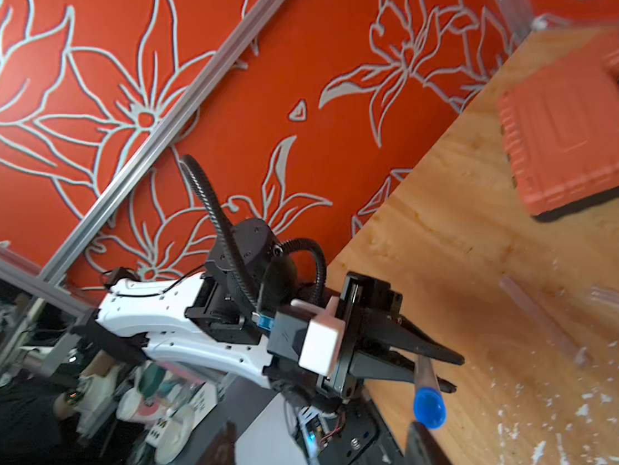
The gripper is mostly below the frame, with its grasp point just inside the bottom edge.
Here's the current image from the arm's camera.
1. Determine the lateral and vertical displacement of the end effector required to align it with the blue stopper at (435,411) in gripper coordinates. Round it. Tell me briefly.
It's 6 cm right and 7 cm down.
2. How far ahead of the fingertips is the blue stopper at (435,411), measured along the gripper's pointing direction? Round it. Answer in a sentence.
The gripper's remaining advance to be level with the blue stopper at (435,411) is 7 cm.
